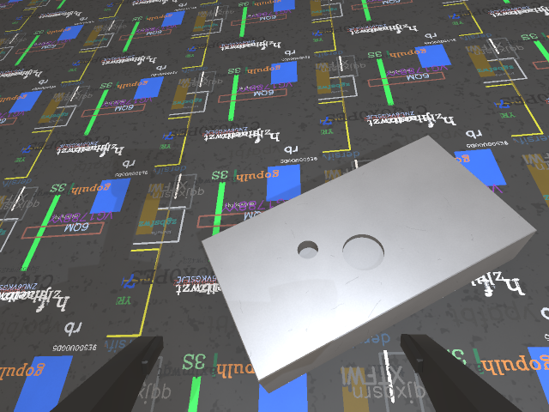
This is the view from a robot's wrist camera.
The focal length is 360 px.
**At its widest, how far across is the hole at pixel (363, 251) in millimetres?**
24

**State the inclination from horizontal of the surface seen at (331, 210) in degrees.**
0

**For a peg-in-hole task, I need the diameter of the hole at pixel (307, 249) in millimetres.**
13

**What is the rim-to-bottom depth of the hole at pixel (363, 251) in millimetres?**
4

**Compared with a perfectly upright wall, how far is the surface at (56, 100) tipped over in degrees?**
90

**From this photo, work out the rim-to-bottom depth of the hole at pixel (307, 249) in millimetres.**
9

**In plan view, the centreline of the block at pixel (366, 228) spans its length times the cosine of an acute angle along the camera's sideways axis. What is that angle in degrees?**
25

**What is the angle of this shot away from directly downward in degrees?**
37

